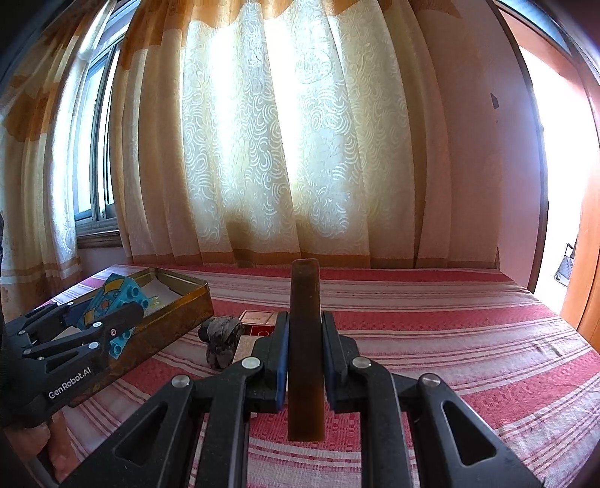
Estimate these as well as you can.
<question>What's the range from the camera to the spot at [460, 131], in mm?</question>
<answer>351</answer>
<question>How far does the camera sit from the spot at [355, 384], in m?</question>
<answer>0.069</answer>
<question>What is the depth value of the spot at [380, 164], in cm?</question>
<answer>43.5</answer>
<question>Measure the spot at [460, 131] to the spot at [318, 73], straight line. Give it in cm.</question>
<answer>32.4</answer>
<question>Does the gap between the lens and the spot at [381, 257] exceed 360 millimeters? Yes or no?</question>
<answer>Yes</answer>
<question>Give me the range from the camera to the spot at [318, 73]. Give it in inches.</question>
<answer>14.0</answer>
